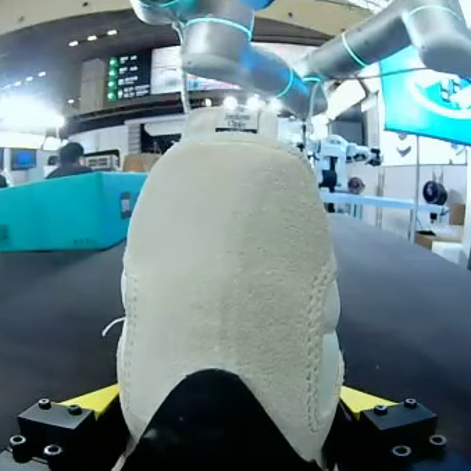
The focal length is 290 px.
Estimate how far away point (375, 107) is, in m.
4.101
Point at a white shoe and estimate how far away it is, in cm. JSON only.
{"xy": [229, 267], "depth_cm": 6.8}
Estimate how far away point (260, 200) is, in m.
0.069
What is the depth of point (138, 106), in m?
5.378
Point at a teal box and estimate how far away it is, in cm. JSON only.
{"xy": [75, 211], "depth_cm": 47.3}
